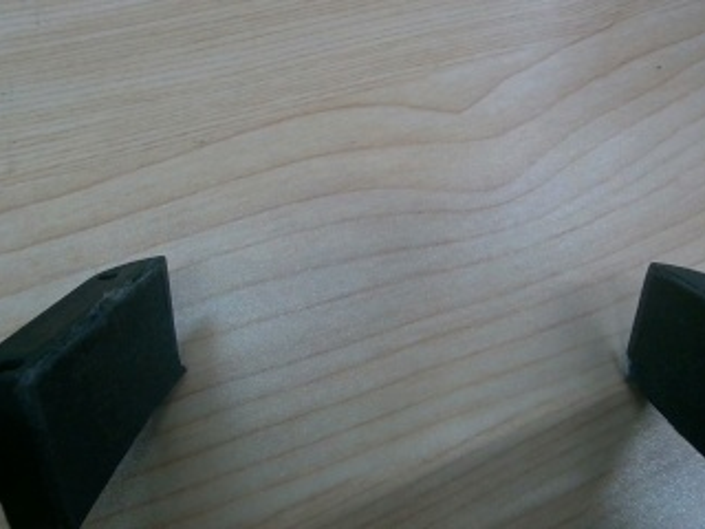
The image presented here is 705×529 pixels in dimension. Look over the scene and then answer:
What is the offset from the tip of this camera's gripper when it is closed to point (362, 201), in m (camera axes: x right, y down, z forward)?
(-0.008, -0.023, 0.001)

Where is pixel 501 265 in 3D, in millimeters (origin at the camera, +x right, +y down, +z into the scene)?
(33, 0, 107)

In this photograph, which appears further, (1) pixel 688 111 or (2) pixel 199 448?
(1) pixel 688 111

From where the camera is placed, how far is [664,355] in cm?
7.9

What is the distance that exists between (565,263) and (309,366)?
6.1cm

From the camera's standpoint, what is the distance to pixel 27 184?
11.6cm

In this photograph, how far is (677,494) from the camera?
8.7 cm

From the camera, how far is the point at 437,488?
3.47 inches

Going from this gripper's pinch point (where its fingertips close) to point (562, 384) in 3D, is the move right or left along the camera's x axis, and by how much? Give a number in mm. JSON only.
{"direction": "right", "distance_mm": 32}

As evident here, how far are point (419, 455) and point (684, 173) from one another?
9.6 cm

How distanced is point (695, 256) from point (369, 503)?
0.297ft

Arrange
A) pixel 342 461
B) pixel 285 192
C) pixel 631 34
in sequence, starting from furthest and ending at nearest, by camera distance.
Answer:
pixel 631 34
pixel 285 192
pixel 342 461

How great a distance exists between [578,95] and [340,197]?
0.07 metres

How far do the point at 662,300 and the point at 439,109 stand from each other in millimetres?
73

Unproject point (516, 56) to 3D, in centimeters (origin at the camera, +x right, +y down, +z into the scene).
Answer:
(4.6, -5.9, 13.4)

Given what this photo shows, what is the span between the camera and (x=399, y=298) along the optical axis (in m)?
0.10

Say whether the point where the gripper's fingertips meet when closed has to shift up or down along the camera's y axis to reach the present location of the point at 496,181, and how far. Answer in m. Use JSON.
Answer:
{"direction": "up", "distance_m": 0.028}

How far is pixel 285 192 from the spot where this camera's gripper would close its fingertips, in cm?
3.7

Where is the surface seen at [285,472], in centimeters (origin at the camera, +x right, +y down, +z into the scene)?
(-1.3, 3.9, 8.9)

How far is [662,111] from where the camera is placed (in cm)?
12.6

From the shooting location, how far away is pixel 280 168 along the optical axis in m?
0.12

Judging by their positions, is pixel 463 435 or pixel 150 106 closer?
pixel 463 435

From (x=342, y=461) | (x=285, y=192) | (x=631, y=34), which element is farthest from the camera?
(x=631, y=34)

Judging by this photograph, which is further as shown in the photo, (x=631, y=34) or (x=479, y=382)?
(x=631, y=34)

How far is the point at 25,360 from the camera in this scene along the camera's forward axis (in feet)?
0.19

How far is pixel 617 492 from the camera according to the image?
0.09 metres
